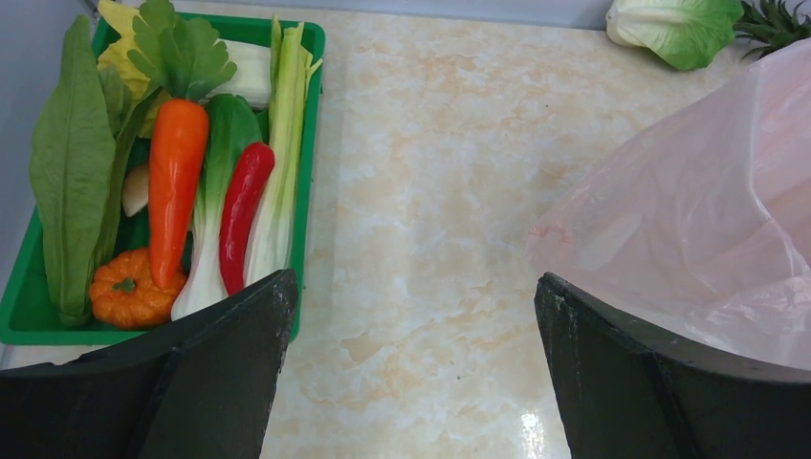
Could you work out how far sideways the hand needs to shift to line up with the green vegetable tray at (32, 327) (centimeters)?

left: 33.0 cm

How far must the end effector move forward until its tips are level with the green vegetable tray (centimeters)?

about 8.2 cm

